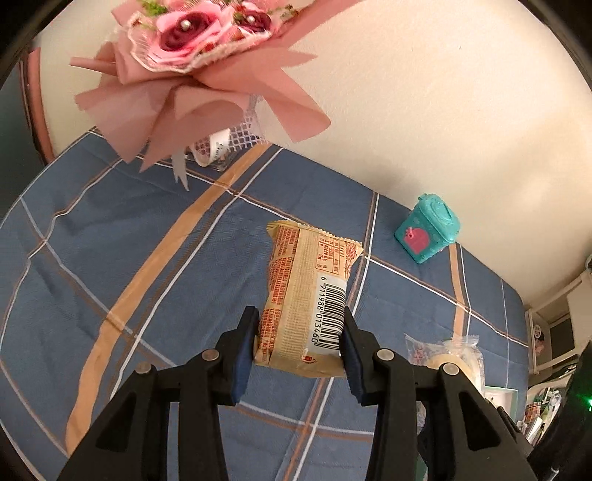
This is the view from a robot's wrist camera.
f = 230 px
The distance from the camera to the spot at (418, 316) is 0.278 m.
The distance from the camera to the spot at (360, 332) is 0.090 m.
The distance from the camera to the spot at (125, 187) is 0.254 m.
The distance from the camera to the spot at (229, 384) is 0.065 m.
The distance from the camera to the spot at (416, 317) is 0.276 m.
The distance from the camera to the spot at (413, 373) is 0.062 m.
